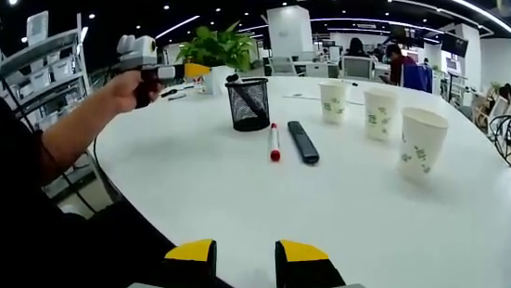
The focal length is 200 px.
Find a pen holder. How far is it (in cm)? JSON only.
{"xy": [248, 96], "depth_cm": 36.1}
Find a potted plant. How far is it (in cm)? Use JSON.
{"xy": [221, 51], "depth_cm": 75.0}
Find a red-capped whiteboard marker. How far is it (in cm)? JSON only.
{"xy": [274, 144], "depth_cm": 30.3}
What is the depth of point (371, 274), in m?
0.104
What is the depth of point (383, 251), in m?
0.117
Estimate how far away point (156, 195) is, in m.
0.239
